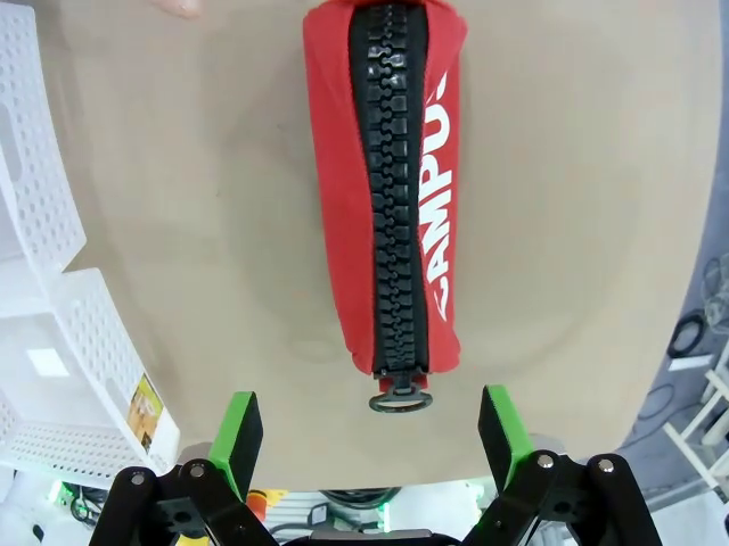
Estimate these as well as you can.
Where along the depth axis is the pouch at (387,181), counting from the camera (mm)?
146 mm
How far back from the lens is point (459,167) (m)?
0.247 m
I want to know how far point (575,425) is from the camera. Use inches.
14.8 in
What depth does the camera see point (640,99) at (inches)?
8.6 in
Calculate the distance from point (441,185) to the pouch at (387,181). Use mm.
82 mm
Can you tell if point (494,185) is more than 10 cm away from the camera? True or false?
True
